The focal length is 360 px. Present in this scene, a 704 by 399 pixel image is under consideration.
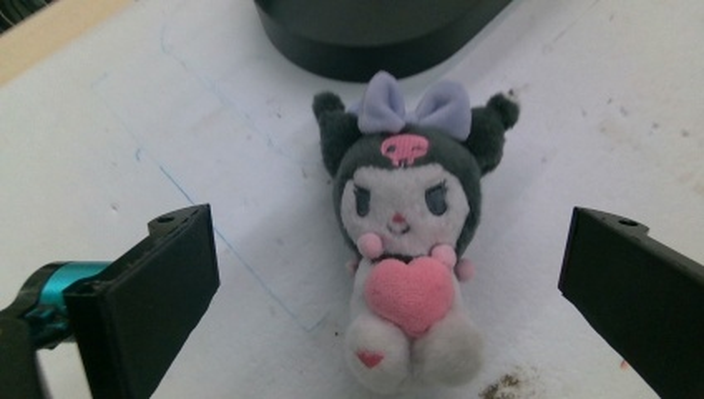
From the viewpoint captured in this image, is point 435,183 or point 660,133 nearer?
point 435,183

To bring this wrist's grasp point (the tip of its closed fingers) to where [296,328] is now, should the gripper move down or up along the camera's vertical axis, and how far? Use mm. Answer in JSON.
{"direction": "down", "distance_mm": 52}

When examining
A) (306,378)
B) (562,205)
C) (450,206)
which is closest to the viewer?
(450,206)

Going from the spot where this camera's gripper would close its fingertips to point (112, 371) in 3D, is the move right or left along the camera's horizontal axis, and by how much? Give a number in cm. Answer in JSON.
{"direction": "left", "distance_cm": 4.7}

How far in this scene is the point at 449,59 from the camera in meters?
0.215

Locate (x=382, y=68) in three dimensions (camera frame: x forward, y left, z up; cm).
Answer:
(20.1, -1.7, 7.3)

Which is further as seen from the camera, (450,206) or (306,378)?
(306,378)

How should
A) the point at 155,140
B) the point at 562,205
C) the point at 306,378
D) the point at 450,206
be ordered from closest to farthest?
the point at 450,206
the point at 306,378
the point at 562,205
the point at 155,140

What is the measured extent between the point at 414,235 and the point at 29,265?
20.1 cm

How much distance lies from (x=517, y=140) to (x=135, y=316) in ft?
0.618

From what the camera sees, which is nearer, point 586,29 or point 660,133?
point 660,133

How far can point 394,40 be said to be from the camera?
7.32 inches

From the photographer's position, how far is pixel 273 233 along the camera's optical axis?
0.601 feet

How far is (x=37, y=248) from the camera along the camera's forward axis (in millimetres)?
190

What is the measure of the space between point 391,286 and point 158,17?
0.828ft

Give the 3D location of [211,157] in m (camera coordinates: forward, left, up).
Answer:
(0.203, 0.079, 0.024)

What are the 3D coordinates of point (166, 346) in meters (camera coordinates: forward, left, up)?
(0.068, 0.035, -0.028)

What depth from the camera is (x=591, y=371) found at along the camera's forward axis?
0.150 meters

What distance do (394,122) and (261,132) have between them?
93 mm

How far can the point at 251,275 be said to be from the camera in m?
0.176

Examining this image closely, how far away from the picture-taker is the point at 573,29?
0.712 feet

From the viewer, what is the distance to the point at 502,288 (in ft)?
0.541

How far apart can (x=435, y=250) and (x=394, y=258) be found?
15 mm

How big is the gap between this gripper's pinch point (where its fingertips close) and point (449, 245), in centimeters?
3.1

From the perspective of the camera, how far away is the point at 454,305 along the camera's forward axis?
0.387ft

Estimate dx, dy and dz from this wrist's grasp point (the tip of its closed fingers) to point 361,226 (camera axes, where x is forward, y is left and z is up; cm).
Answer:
(2.1, 0.6, -0.3)

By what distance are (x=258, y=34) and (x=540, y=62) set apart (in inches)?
6.93
